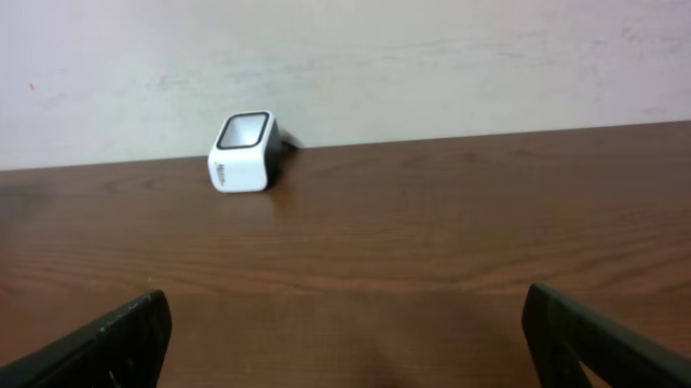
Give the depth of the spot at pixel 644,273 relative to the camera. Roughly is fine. 30cm
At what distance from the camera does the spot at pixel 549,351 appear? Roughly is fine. 9cm
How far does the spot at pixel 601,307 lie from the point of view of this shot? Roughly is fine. 28cm
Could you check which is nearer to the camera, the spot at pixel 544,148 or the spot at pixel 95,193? the spot at pixel 544,148
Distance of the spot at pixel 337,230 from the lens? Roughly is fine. 42cm
